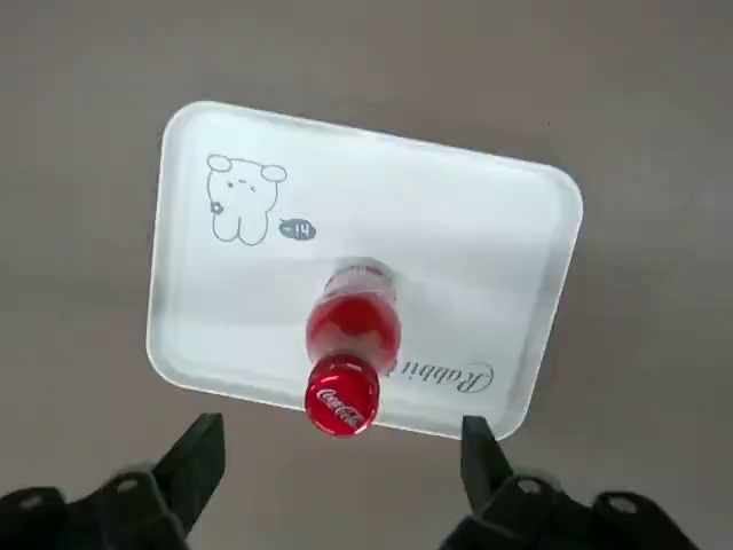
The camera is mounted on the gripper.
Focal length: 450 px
<question>Robot, is the red Coca-Cola bottle under 100 millimeters from your finger tips? Reply YES or NO.</question>
<answer>YES.</answer>
